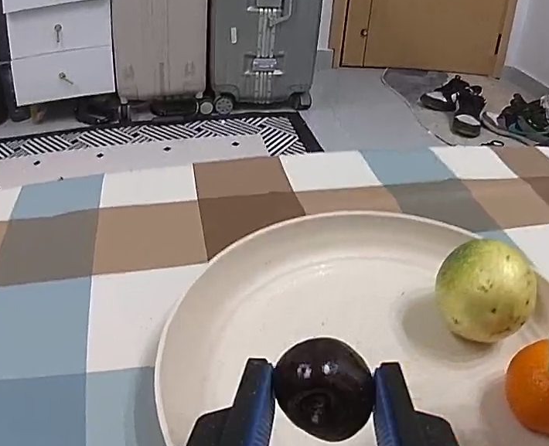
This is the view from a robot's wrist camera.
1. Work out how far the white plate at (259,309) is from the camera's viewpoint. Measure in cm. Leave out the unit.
26.5
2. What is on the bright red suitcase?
No suitcase here is bright red; the ones in view are greyish.
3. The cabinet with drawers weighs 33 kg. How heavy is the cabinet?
33 kg
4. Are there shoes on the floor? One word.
Yes
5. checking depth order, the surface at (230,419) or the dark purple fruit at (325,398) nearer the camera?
surface at (230,419)
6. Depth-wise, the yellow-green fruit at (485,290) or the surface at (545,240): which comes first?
yellow-green fruit at (485,290)
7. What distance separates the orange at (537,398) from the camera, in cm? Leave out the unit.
18.9
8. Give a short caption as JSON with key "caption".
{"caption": "A gripper holding a dark round object over a plate"}
